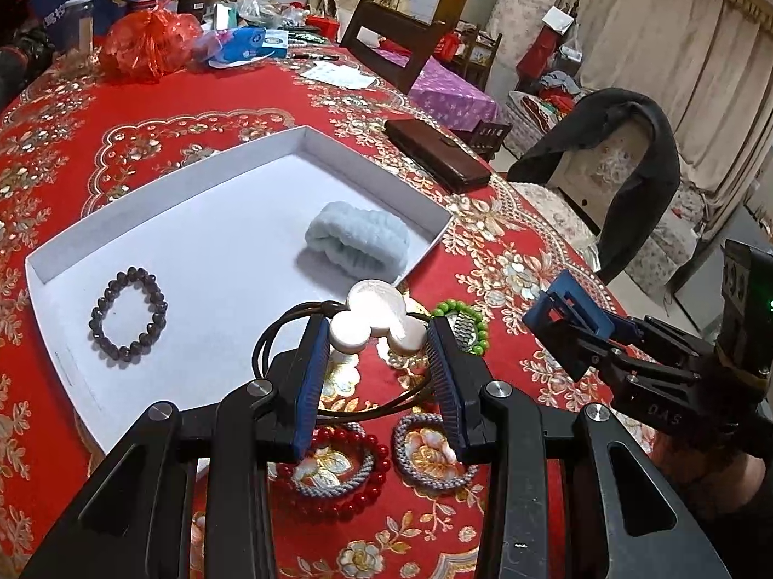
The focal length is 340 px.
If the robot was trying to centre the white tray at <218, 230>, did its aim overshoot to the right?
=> Yes
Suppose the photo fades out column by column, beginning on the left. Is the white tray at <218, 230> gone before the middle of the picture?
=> Yes
